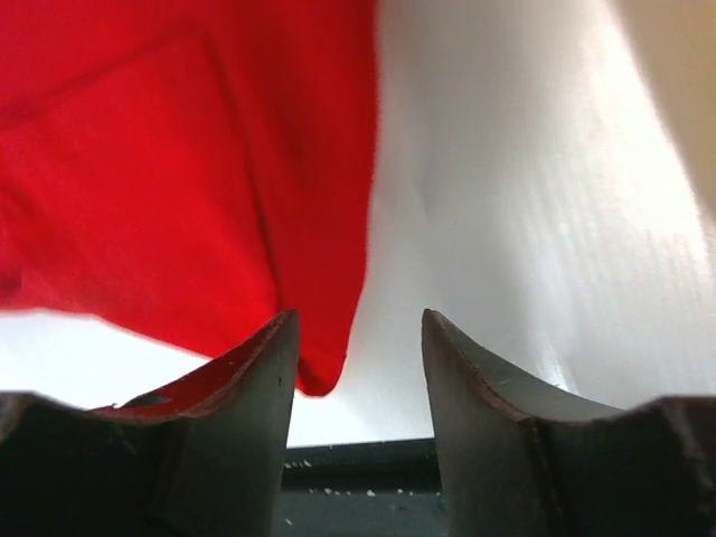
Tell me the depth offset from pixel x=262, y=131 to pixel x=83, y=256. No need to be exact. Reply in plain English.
Compared with pixel x=262, y=131, pixel x=83, y=256 is farther from the lens by 8 centimetres.
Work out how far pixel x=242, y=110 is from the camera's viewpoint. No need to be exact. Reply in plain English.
From the viewpoint of this photo, pixel x=242, y=110 is 18 centimetres away.
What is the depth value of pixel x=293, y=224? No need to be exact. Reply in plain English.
Looking through the camera, pixel x=293, y=224 is about 20 centimetres away.
